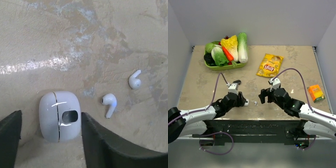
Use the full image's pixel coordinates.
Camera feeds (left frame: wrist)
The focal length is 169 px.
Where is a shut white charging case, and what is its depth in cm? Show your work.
Position in the image: (60, 115)
Opposite edges: (58, 90), (61, 141)
Size in the image = √((61 − 58)² + (141 − 90)²) = 51 px
True size ≈ 5.1 cm
Depth = focal length × true size / size in the image = 169 × 5.1 / 51 = 16.9 cm
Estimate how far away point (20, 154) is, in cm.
17.4
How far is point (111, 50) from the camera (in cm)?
22.8
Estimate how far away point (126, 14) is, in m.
0.242
